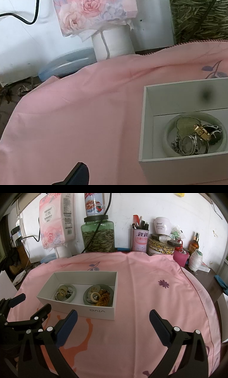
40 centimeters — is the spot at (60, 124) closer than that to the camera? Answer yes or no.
yes
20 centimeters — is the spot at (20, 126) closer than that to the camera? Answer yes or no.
no
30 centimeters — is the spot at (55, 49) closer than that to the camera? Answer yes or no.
no
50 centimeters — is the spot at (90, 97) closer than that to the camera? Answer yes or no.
yes
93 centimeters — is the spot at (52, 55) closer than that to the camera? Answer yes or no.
yes
